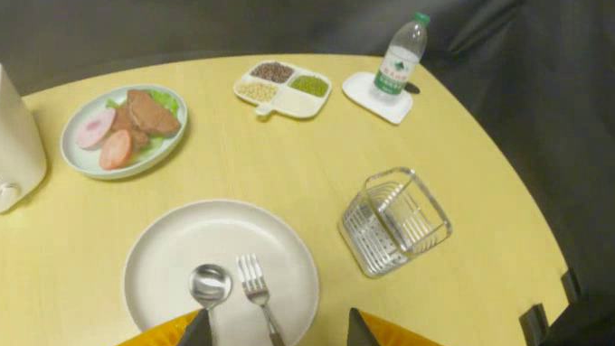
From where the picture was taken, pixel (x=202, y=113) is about 17.8 in away.
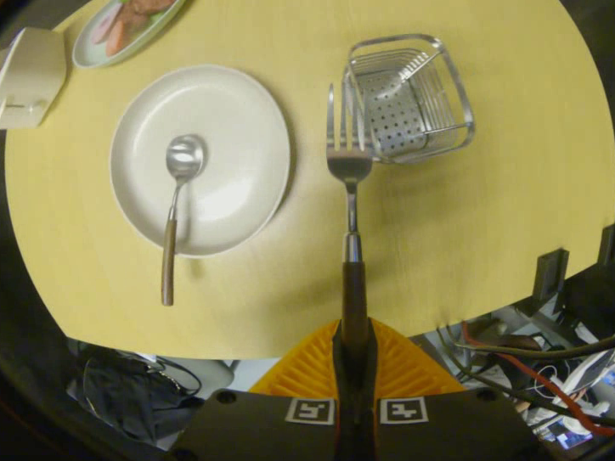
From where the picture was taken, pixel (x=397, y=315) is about 12.3 in away.
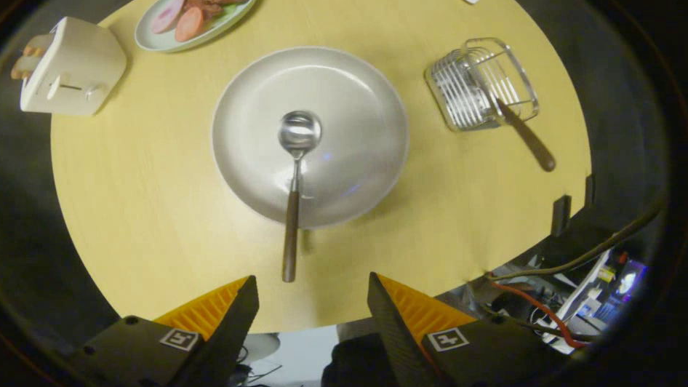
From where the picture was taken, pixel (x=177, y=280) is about 10.0 in away.
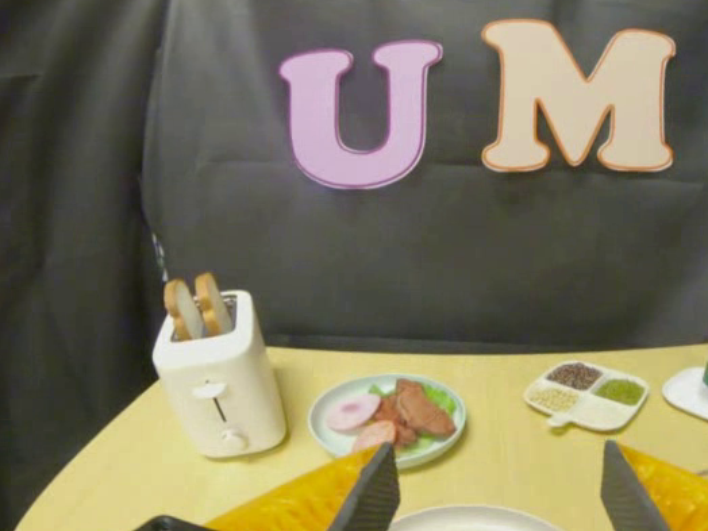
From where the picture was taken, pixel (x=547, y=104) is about 26.3 in away.
